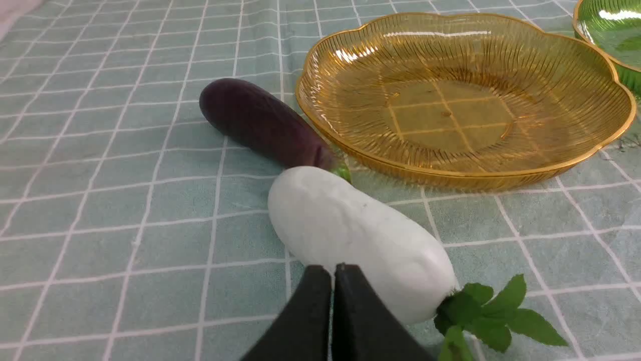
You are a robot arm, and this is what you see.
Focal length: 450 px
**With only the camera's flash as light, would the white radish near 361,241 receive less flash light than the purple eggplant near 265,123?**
No.

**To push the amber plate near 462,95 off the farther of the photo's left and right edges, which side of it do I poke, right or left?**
Right.

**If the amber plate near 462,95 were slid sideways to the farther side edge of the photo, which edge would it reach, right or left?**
Left.

